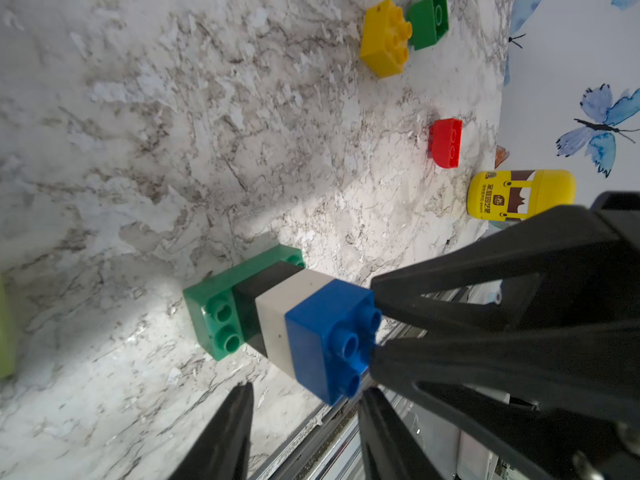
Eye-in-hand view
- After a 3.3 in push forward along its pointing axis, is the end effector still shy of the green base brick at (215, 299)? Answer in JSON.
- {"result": false}
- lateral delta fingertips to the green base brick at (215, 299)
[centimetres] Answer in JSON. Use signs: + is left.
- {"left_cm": 4.0}
